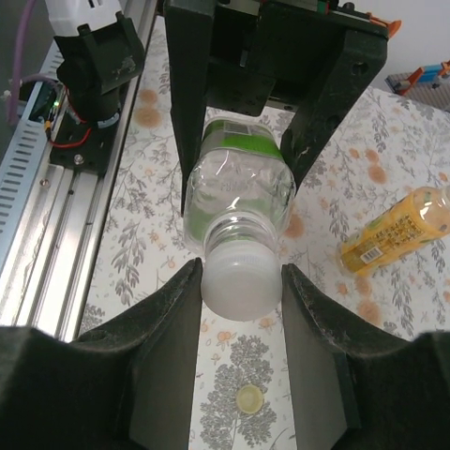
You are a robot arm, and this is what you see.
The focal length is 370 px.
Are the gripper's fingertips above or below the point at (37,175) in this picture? below
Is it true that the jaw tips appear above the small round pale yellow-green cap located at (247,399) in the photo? yes
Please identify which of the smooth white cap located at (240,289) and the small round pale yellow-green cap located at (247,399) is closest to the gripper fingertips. the smooth white cap
